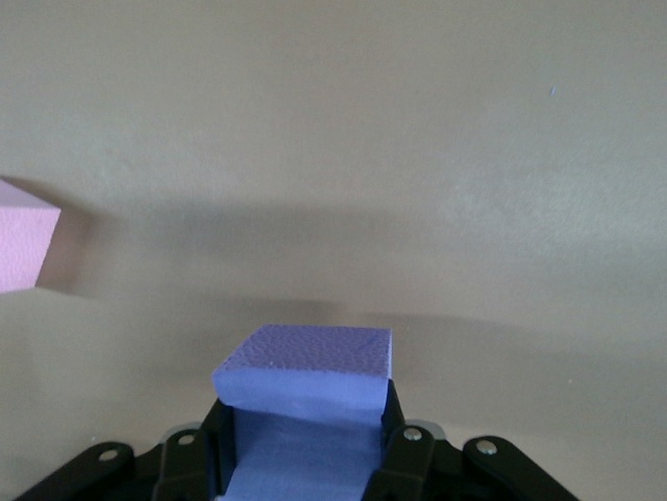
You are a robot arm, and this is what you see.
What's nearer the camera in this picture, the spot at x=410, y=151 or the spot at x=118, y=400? The spot at x=410, y=151.
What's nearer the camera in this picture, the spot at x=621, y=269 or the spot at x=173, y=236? The spot at x=621, y=269.
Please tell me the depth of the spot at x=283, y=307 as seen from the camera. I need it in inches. 10.2 inches.
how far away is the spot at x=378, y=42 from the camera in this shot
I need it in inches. 9.4 inches.
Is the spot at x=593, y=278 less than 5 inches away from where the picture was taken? No.
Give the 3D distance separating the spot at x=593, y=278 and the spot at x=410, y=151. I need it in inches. 5.1 inches.
